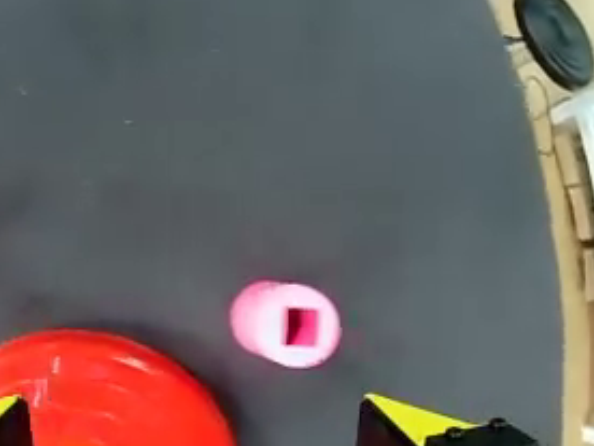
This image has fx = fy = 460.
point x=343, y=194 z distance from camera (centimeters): 26
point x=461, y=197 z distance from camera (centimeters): 29
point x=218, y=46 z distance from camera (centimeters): 26
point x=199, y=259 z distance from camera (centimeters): 23
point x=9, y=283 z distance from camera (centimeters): 20
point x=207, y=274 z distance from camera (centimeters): 23
